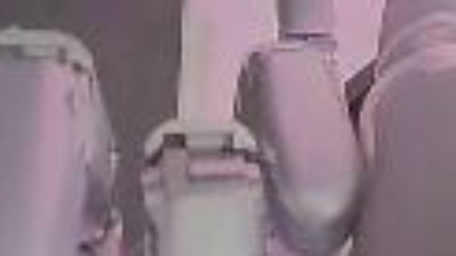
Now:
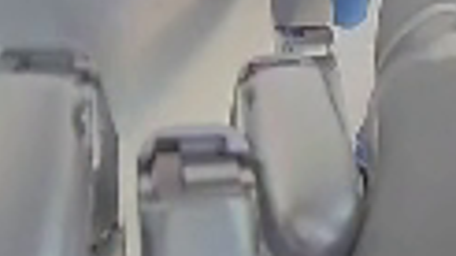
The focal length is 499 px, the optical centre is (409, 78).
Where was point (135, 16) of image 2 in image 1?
out of view
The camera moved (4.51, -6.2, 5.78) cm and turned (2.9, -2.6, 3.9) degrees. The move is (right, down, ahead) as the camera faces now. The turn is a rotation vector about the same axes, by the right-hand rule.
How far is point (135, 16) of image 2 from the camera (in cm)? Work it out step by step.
In image 1: out of view, so can't triangulate
Estimated depth ≈ 10.4 cm
